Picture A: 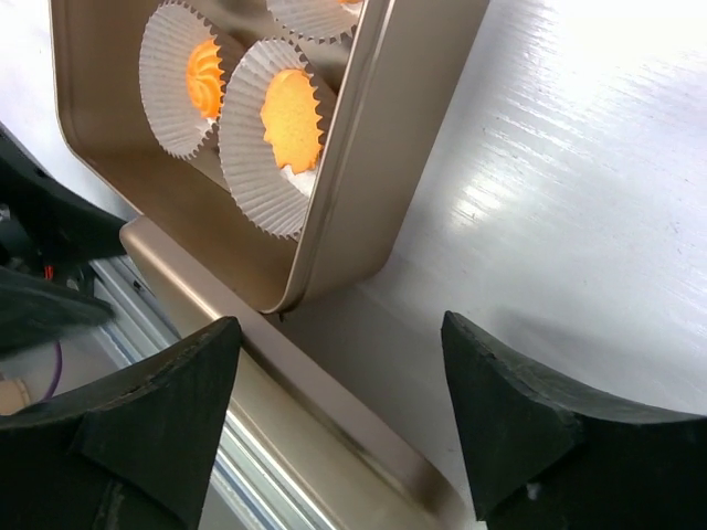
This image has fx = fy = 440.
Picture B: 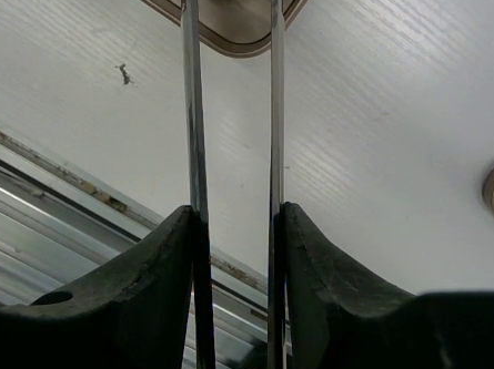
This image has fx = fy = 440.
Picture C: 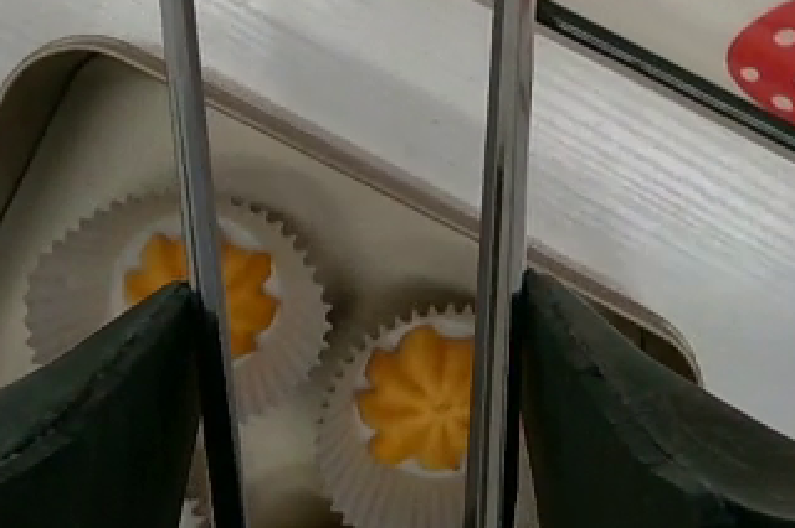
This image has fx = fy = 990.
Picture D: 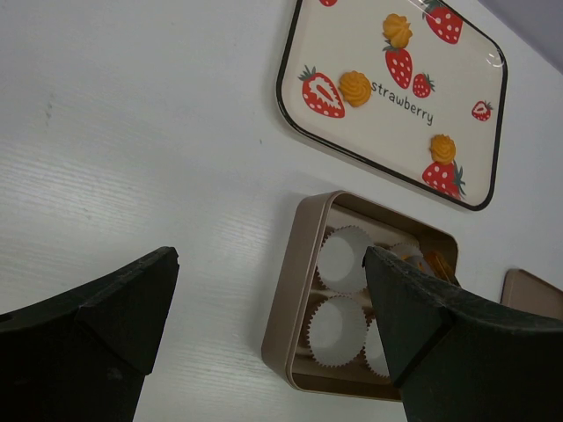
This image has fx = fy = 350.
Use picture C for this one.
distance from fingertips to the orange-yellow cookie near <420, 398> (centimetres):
14
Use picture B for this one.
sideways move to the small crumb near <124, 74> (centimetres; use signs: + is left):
+7
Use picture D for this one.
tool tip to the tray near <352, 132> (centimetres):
28
